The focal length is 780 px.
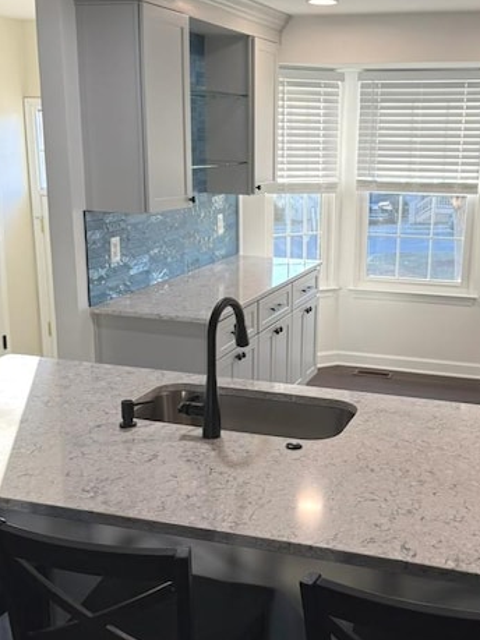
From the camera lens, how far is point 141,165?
369 cm

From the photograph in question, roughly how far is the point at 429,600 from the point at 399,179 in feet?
14.6

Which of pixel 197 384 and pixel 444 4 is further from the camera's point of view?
pixel 444 4

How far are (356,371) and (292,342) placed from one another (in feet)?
3.96

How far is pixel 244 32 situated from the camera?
4.71 metres

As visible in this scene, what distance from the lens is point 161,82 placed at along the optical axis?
149 inches

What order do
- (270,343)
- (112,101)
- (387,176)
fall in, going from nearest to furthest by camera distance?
(112,101), (270,343), (387,176)

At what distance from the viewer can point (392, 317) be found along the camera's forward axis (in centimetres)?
601

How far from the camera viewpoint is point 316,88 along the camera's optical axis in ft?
19.0

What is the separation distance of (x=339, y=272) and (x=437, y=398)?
1.32 m

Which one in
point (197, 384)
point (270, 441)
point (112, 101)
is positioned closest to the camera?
point (270, 441)

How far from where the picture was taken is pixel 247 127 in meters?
4.89

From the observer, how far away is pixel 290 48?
17.4ft

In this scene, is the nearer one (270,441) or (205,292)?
(270,441)

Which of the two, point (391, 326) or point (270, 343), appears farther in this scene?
point (391, 326)

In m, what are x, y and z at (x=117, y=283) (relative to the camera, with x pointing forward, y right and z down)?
(4.10, -0.62, -0.18)

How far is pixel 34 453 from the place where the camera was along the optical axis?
2.04 m

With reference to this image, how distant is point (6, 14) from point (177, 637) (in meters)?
4.96

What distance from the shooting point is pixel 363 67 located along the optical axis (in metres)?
5.35

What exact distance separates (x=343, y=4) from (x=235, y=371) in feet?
7.45

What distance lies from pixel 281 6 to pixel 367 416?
3284 mm

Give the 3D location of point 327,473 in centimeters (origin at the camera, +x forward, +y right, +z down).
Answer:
(190, 22, 38)

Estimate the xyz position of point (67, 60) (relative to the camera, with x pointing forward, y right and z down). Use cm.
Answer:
(363, -77, -117)
